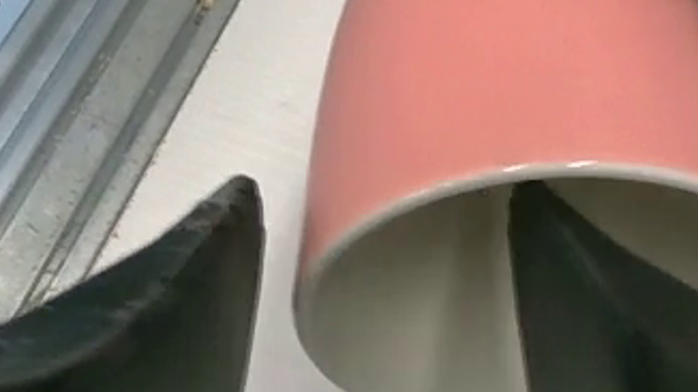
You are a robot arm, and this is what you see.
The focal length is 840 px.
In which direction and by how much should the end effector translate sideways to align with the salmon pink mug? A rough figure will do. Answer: 21 mm to the right.
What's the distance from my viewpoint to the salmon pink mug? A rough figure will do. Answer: ~121 mm.
